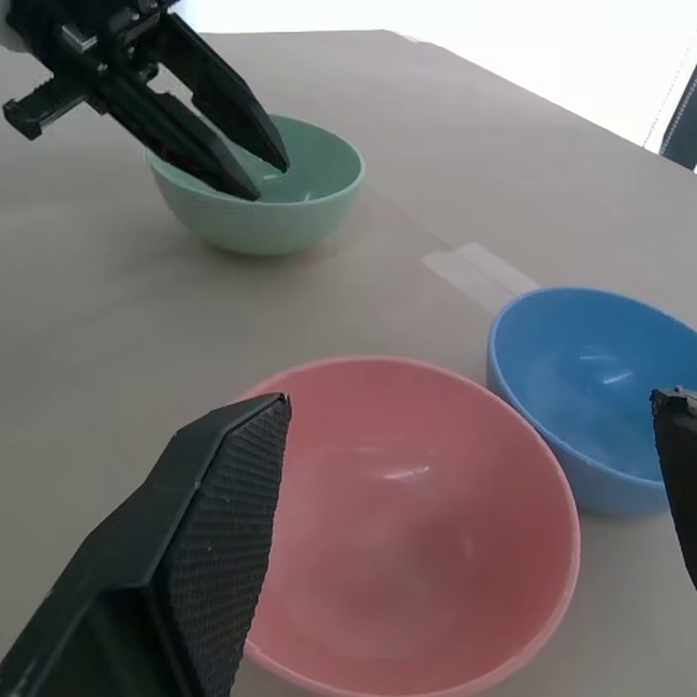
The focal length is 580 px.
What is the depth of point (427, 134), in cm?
59.0
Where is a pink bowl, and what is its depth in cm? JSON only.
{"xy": [427, 548], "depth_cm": 23.8}
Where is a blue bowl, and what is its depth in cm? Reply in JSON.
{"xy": [578, 359], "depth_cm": 32.6}
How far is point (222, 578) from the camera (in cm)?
7.1
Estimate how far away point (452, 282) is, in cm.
40.0
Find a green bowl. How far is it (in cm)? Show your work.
Position in the image: (327, 173)
Opposite edges: (176, 214), (363, 162)
Span in pixels = sqrt((363 - 176)^2 + (214 - 162)^2) = 194 px
Physical span: about 12.4 cm
Distance from the camera = focal length * physical span / span in pixels = 580 * 12.4 / 194 = 37.1 cm
